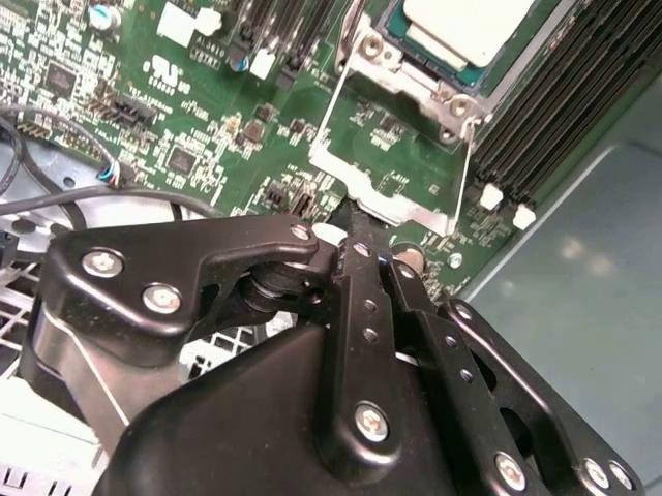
Estimate the real-world distance between the point at 338,257 and the point at 351,306. (in inches) Answer: Approx. 1.3 in.
Estimate the real-world distance between the point at 324,195 and the point at 419,468. (in inches) Answer: Approx. 5.9 in.
Estimate the real-world distance between the point at 573,445 and the point at 597,336. (in inches) Answer: Approx. 3.3 in.
Is the point at 597,336 out past 4 in from the camera? Answer: Yes.
Need to know the nearer one: the point at 338,257 or the point at 419,468. Answer: The point at 419,468.
If I'm looking through this camera, how far away is the point at 324,195 (inches)? Answer: Approx. 8.0 in.
What's the z-distance of the point at 494,233 from the camera (inches)? Answer: Approx. 8.4 in.
